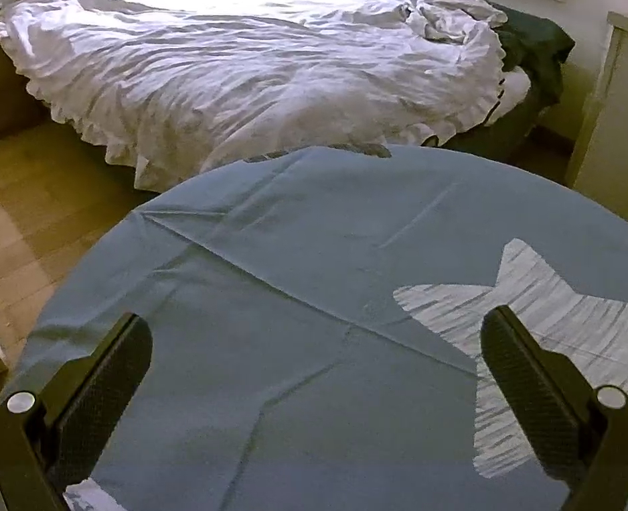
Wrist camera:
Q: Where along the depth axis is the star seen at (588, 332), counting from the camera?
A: 0.251 m.
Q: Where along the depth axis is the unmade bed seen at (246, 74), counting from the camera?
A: 0.748 m.
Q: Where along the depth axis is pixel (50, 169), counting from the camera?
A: 1.280 m.
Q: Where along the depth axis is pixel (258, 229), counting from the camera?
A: 0.305 m.
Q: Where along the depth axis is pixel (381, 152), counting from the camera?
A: 0.404 m.
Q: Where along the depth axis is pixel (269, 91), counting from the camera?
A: 0.663 m.
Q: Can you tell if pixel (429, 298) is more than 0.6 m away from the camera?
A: No.
